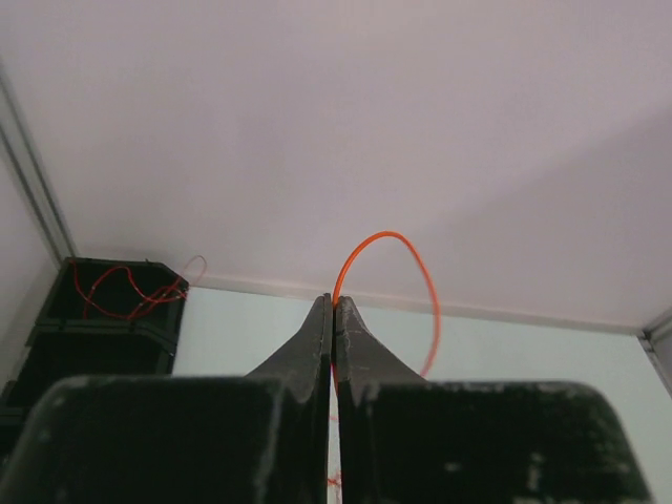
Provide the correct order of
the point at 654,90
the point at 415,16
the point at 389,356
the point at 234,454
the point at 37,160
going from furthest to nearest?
the point at 37,160
the point at 654,90
the point at 415,16
the point at 389,356
the point at 234,454

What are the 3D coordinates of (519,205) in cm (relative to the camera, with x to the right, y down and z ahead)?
(27.7, -7.7, 62.9)

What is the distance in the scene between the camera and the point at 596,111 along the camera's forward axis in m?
0.514

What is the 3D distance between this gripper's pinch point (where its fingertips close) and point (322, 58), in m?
0.398

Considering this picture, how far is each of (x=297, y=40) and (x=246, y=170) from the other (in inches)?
7.69

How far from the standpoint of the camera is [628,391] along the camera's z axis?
77.2 cm

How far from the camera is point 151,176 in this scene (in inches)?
23.16

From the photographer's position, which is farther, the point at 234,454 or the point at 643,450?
the point at 643,450

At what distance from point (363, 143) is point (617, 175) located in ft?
1.230

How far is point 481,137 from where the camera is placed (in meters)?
0.540

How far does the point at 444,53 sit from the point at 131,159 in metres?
0.431

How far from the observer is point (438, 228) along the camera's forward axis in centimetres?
66.5

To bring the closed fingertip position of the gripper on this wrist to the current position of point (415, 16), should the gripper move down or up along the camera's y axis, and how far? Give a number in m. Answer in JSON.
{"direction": "up", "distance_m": 0.271}

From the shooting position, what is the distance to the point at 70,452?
0.102 feet

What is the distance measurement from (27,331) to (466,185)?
71.8 cm

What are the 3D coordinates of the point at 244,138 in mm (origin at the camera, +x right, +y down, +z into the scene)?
(-126, -155, 540)

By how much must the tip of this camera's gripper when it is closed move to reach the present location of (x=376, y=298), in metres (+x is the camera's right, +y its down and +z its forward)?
(0.073, 0.066, 0.646)

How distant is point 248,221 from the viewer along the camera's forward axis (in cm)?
65.3

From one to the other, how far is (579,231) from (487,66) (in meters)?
0.351

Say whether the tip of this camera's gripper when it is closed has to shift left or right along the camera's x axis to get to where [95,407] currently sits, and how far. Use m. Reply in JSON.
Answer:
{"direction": "left", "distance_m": 0.018}

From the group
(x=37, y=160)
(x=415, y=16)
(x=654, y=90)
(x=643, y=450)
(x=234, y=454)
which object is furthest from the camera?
(x=643, y=450)

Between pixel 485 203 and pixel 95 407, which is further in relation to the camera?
pixel 485 203

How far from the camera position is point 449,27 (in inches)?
17.31

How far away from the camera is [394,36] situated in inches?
17.56

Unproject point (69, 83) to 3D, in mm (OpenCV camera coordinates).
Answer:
(-322, -205, 485)

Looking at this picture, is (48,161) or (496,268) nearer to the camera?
(48,161)

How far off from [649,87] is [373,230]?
400 millimetres
